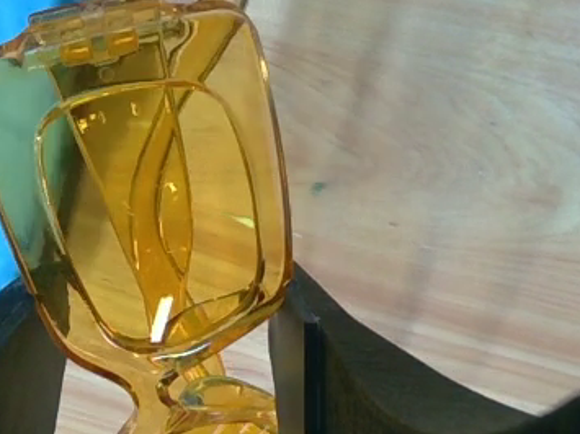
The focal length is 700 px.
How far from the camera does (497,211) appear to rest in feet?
0.683

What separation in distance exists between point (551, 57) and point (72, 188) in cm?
13.2

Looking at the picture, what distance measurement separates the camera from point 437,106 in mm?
196

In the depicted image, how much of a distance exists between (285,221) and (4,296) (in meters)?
0.049

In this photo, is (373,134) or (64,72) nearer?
(64,72)

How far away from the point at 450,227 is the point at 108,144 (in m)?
0.129

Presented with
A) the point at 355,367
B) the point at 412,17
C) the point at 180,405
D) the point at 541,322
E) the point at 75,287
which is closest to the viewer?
the point at 355,367

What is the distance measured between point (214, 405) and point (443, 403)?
0.236ft

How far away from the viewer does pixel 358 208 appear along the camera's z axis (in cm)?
21.3

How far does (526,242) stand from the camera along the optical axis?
0.693ft

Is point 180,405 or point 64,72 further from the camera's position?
point 180,405

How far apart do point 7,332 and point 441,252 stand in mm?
147

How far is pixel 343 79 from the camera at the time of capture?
19.6 cm

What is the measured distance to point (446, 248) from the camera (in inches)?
8.49

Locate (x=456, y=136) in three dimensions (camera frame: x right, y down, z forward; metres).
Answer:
(0.045, -0.022, 0.199)

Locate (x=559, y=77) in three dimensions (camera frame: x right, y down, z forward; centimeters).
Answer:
(6.8, -3.6, 18.9)

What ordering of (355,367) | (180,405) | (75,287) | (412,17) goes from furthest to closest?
1. (412,17)
2. (180,405)
3. (75,287)
4. (355,367)

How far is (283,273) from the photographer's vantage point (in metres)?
0.125

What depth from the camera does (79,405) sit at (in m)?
0.267

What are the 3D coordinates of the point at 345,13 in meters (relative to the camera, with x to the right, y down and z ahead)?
(0.014, -0.054, 0.188)

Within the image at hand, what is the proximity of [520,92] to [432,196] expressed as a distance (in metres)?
0.037

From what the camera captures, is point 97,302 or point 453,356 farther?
point 453,356

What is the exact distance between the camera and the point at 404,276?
222mm
